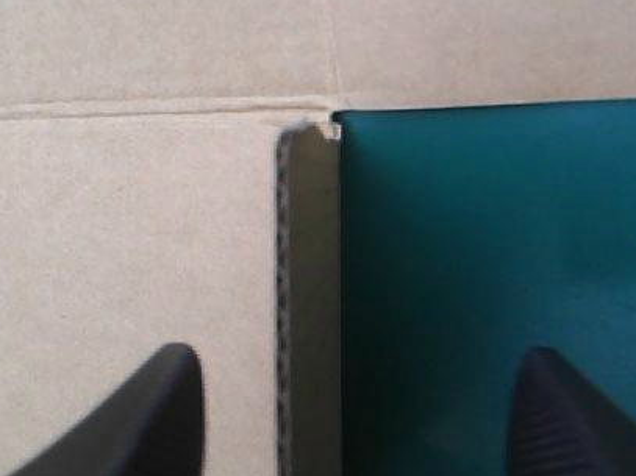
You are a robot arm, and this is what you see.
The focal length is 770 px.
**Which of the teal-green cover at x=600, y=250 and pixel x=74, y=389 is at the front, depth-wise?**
The teal-green cover at x=600, y=250

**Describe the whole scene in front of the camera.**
Light brown cardboard fills the left side and the top of the view, with crease lines running across it. A narrow strip of cardboard with a darker face stands out near the middle, and to its right is a smooth, dark teal surface. Two blurry dark gripper fingers reach in from the bottom.

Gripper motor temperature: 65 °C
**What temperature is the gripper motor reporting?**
The gripper motor is reporting 65 °C.

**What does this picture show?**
It shows a close view of creased brown cardboard next to a smooth dark teal surface, with two dark gripper fingers at the bottom.

